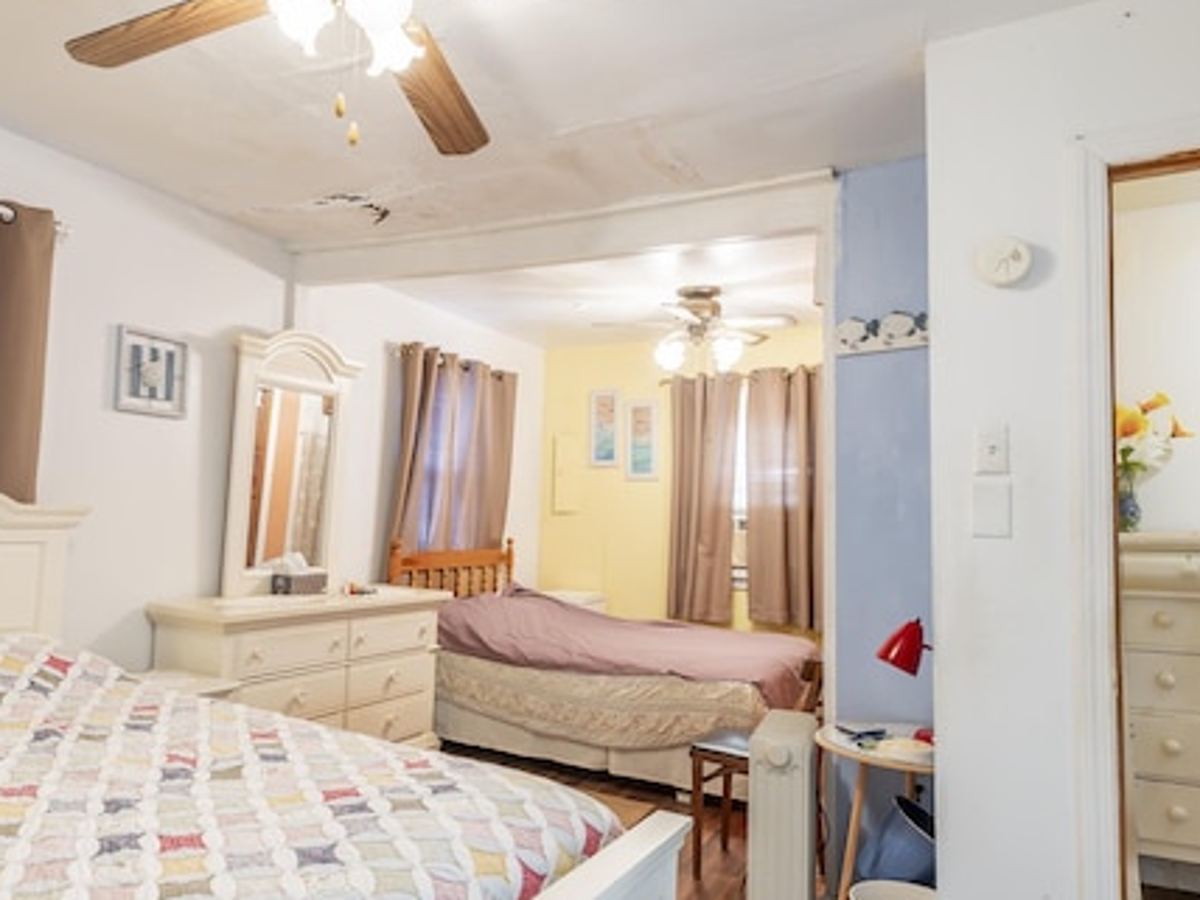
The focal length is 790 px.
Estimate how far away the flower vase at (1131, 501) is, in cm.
273.9
